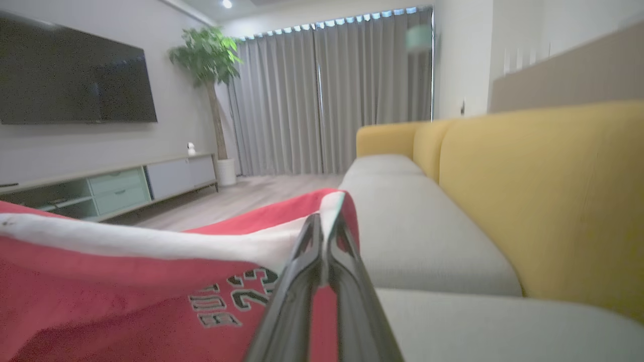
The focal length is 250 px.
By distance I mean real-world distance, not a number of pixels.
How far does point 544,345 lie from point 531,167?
406 millimetres

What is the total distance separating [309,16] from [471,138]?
3.41m

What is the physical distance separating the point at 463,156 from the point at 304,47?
328.7 cm

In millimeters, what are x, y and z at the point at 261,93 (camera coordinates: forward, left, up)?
(3797, 939, 1660)

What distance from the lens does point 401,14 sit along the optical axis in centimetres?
315.2

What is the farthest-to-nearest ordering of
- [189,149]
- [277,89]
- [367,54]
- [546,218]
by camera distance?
[277,89] → [367,54] → [189,149] → [546,218]

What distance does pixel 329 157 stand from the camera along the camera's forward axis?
383.4 cm

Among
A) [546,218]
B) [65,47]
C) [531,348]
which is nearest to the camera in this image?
[531,348]

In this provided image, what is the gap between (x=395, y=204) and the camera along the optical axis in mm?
949

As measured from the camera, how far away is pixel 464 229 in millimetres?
722

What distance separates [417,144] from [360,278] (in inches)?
95.80

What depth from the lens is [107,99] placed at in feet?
6.85

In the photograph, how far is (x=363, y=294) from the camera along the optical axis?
0.06 meters

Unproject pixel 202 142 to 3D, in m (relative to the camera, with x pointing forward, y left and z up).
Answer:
(3.346, 1.634, 0.802)

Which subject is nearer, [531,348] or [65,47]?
[531,348]

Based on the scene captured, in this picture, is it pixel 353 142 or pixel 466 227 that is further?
pixel 353 142

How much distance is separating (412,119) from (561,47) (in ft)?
7.41

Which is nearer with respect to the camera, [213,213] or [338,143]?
[213,213]

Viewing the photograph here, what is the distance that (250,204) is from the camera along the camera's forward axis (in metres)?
2.46

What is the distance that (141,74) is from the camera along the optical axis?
2380 millimetres

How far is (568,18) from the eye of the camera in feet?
3.70

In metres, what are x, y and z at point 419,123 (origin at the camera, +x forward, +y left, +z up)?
(2.613, -1.024, 0.823)

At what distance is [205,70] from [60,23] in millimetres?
1415
